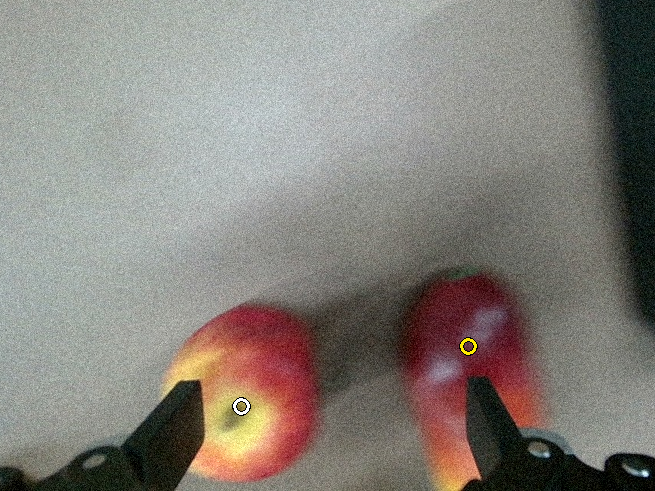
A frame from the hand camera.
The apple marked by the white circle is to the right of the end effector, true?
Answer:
no
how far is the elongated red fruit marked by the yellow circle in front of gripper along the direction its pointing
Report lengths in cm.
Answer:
3.2 cm
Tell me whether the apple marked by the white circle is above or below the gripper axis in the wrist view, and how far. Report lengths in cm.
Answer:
down 1.5 cm
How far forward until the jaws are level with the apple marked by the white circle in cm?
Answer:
1.5 cm
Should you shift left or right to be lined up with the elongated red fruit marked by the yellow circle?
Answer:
right
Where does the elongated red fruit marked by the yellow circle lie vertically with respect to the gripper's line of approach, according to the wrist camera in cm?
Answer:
up 0.4 cm
